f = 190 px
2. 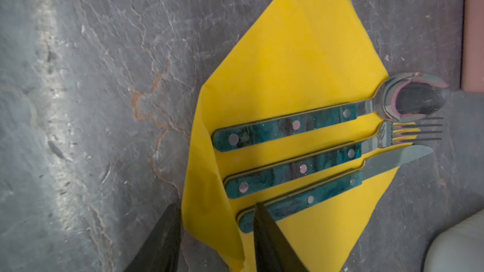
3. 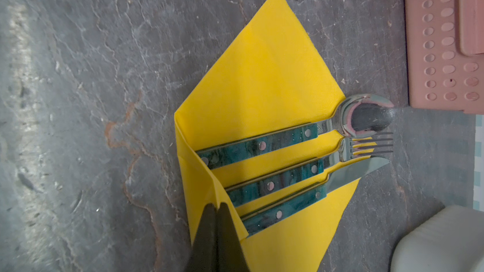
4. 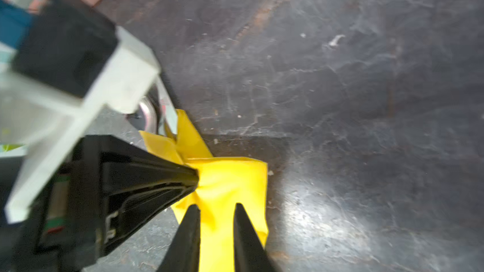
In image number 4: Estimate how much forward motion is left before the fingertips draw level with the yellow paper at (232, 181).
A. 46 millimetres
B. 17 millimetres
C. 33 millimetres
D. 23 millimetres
A
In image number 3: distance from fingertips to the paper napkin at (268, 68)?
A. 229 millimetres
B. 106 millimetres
B
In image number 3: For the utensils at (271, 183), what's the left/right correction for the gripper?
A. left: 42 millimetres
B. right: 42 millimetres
B
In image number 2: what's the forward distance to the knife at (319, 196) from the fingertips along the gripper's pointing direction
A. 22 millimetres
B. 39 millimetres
B
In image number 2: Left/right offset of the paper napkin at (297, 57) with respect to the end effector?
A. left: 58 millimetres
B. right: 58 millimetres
B
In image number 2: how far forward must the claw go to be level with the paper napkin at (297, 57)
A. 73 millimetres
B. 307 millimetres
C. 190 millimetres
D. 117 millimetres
A
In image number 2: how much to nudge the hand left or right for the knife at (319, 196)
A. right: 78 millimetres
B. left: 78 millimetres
A
